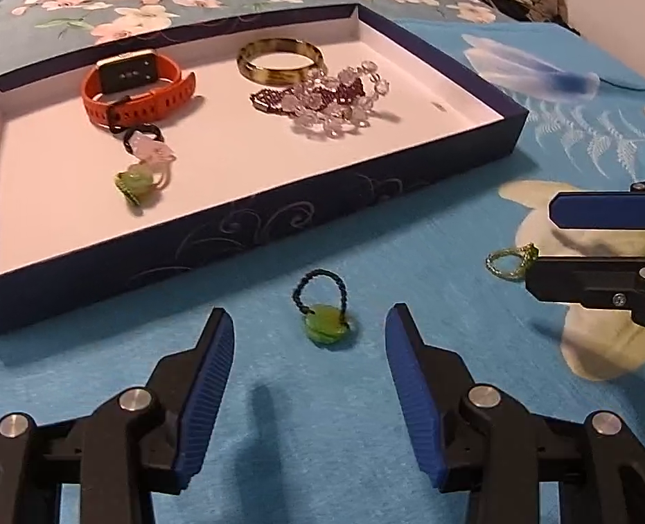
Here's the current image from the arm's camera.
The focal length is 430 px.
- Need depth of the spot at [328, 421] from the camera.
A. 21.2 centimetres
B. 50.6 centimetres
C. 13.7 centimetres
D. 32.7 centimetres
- C. 13.7 centimetres
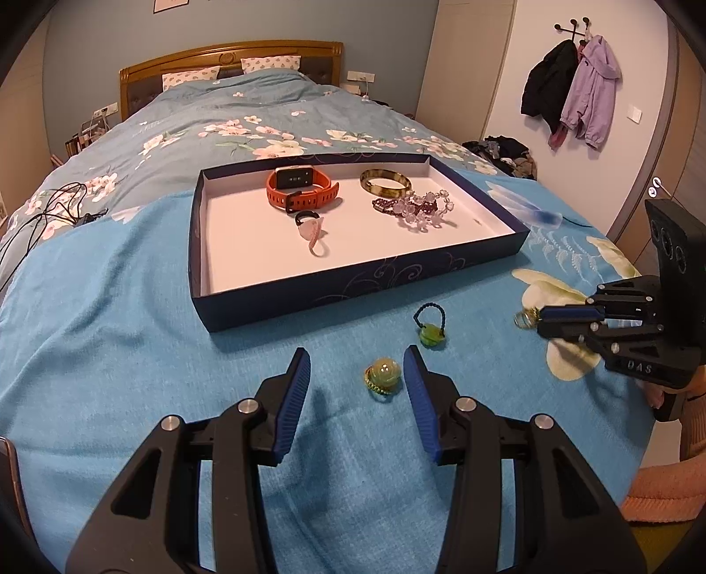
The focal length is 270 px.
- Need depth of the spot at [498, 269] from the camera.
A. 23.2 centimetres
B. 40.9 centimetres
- A. 23.2 centimetres
